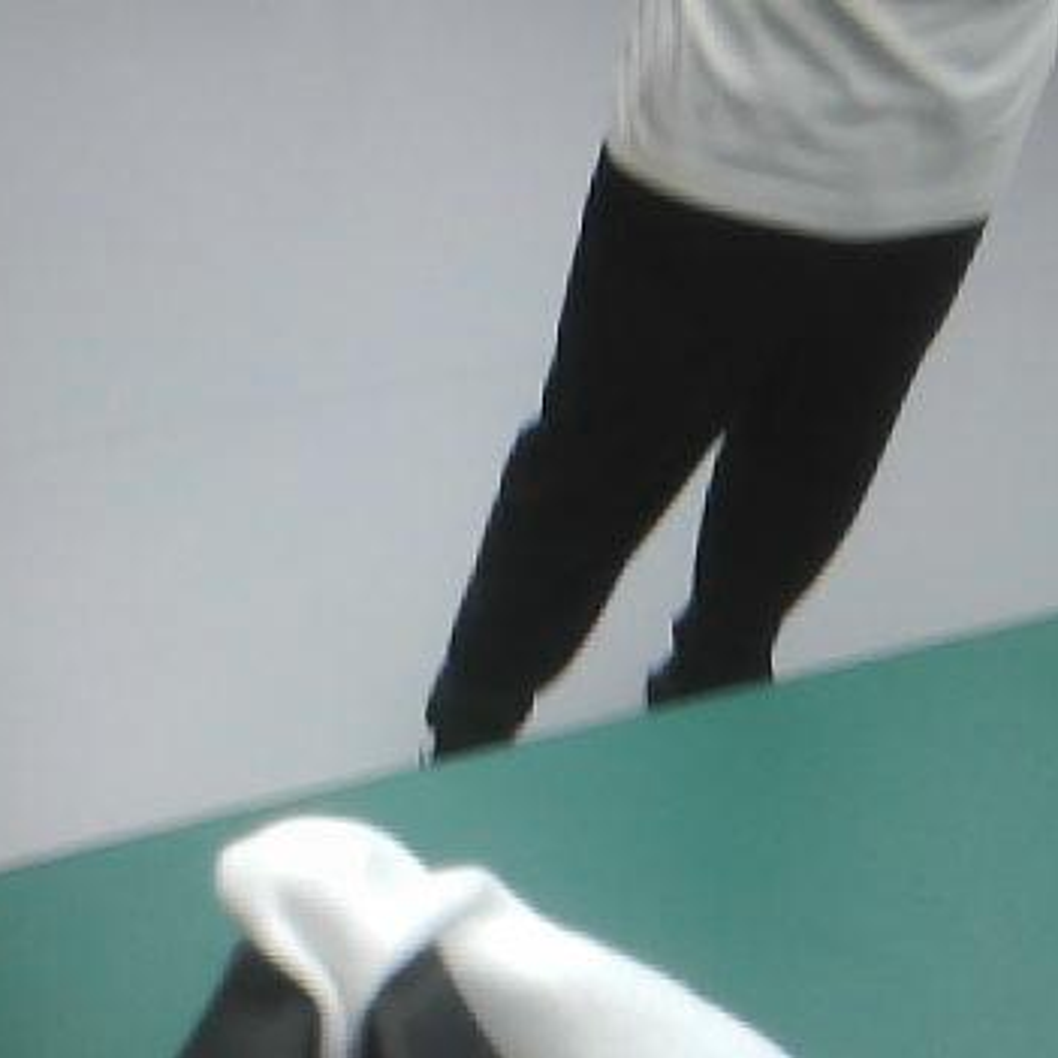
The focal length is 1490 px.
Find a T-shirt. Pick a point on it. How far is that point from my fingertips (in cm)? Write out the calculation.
Where the fingertips would meet: at (354, 1040), depth ≈ 12.0 cm
T-shirt: at (824, 119), depth ≈ 122.9 cm
Ahead = object depth - fingertip depth = 122.9 - 12.0 = 110.9 cm
Right of the fingertips ≈ 39.9 cm
Down from the fingertips ≈ -46.6 cm
Distance = √(ahead² + right² + down²) = √(110.9² + 39.9² + (-46.6)²) = 126.7 cm
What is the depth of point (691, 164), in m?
1.273
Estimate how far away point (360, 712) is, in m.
2.070
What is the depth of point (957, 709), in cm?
87.5
